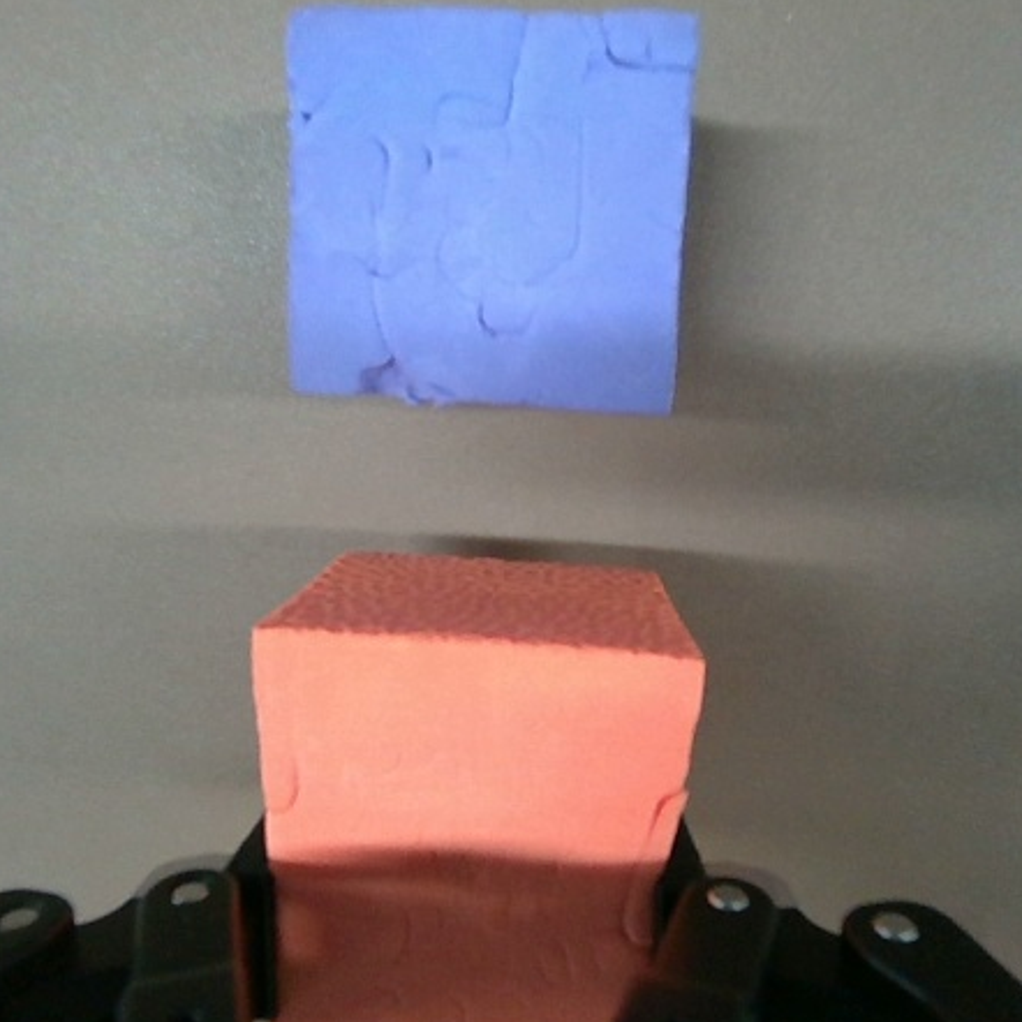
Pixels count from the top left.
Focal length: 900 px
The width of the purple-blue cube at (486, 206) is 0.060 m.
In this image, the depth of the orange block at (477, 708) is roughly 0.116 m.
From the viewpoint of this photo, the purple-blue cube at (486, 206) is 0.135 m away.
